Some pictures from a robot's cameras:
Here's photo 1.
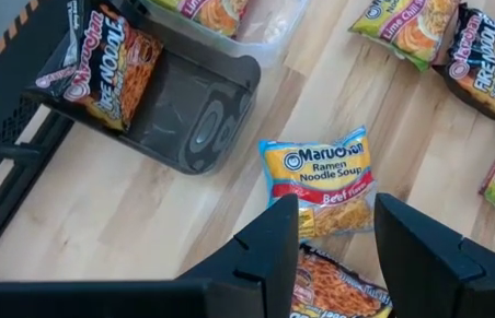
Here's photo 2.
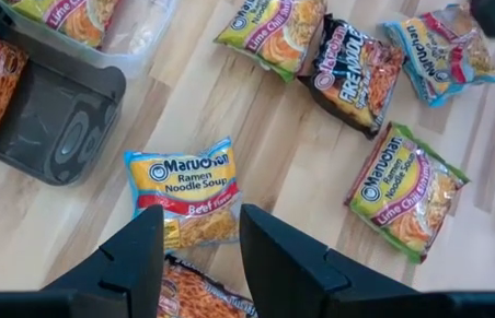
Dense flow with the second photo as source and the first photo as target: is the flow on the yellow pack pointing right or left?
right
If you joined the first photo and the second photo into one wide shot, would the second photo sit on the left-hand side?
no
